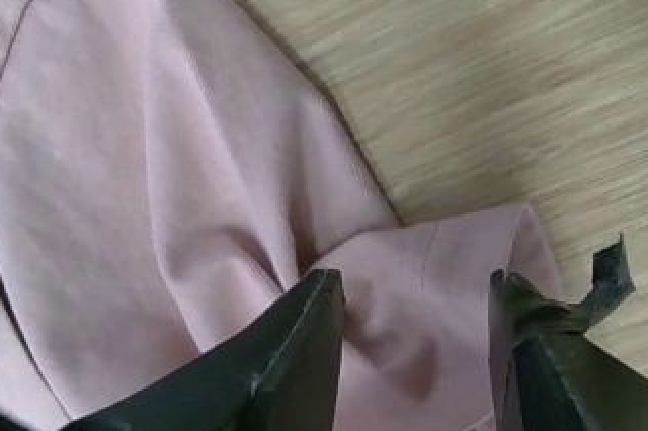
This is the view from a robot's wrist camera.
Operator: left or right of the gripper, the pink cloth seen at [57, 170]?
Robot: left
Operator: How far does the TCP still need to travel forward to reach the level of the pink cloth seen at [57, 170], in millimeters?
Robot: around 47 millimeters
